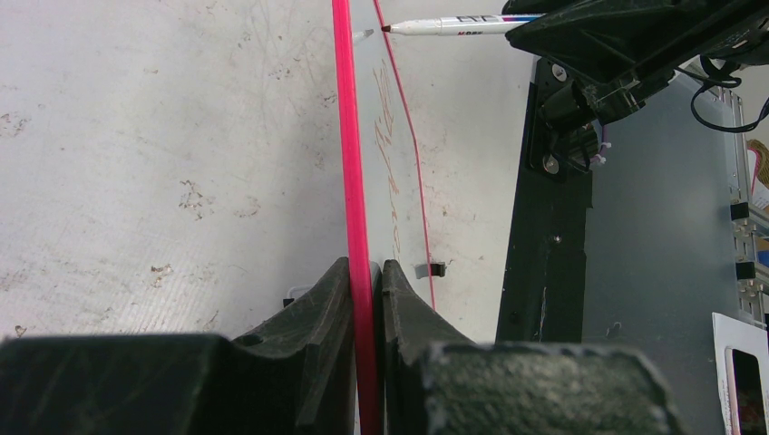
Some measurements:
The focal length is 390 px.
- Lateral offset, tool tip to the marker at <468, 24>? Tell me briefly.
- Looks like 5.3cm to the right.
- Approach-axis distance from fingertips to the marker at <468, 24>, please. Answer in a sentence.
- The marker at <468, 24> is 15.1cm ahead.
